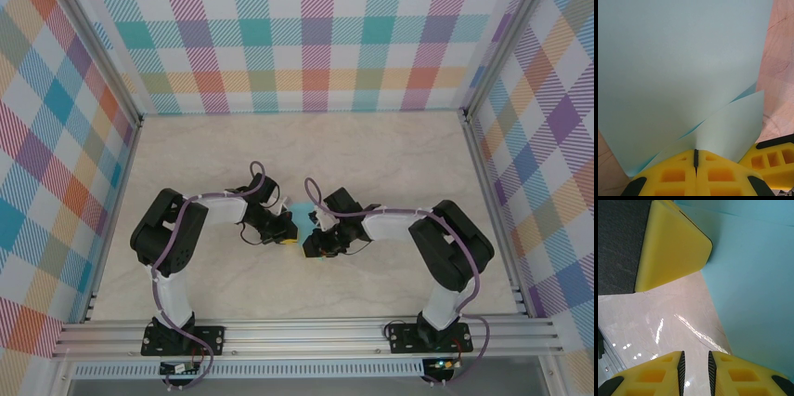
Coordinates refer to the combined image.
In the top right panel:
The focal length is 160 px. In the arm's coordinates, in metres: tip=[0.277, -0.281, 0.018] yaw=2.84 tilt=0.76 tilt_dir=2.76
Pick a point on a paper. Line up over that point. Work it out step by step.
Paper: at (668, 69)
Where the gripper would land: (692, 156)
Gap right in the image: about -0.012 m
Gap up in the image: about 0.057 m
Image right, in the arm's axes = (cos(yaw), sin(yaw)) = (cos(2.84), sin(2.84)) = (-0.955, 0.297)
Image up, in the arm's axes = (-sin(yaw), cos(yaw)) = (-0.297, -0.955)
Move = gap right * image right + gap up * image up = -0.012 * (-0.955, 0.297) + 0.057 * (-0.297, -0.955) = (-0.005, -0.058) m
New position = tip + move = (0.277, -0.281) + (-0.005, -0.058) = (0.272, -0.339) m
Length of the move = sqrt((-0.005)^2 + (-0.058)^2) = 0.058 m
Lined up before moving (within 0.02 m)? 0.058 >= 0.02, so no
